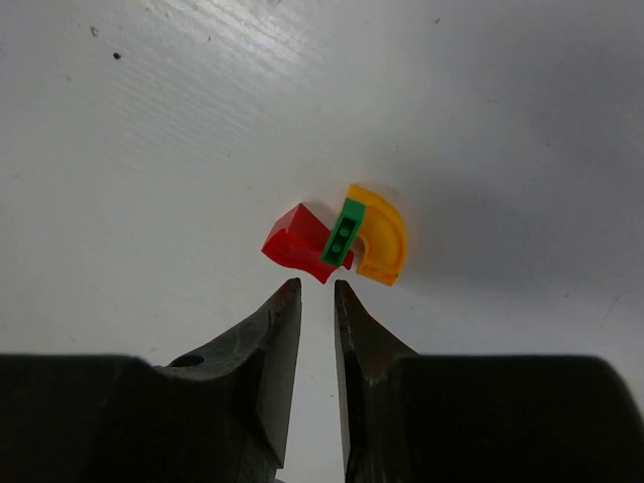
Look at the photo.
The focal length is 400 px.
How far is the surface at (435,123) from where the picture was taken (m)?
0.125 m
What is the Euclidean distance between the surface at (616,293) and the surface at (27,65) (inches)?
9.2 in
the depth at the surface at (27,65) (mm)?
142 mm
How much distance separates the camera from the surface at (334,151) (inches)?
5.4 in
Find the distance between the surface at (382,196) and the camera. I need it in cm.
14.5 cm
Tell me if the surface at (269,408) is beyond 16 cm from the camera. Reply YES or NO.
NO
